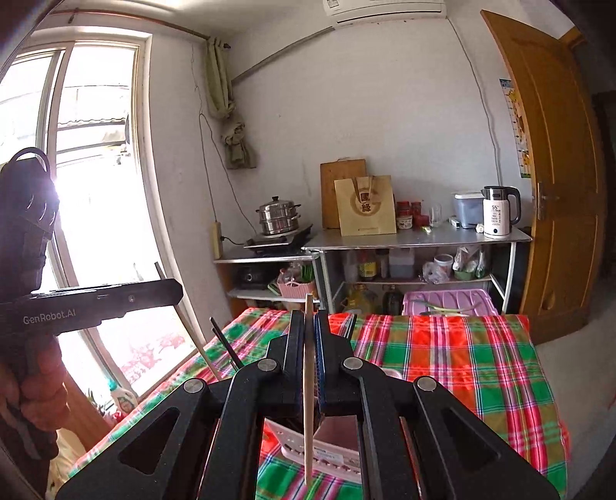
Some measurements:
The distance between the lens and the basket at (339, 435) is 0.23 m.
The image puts point (466, 280) at a depth of 1.19 m.
The depth at point (373, 112) is 1.26 m.
A string stretched from point (466, 280) to point (257, 279) would measure 1.34 m.
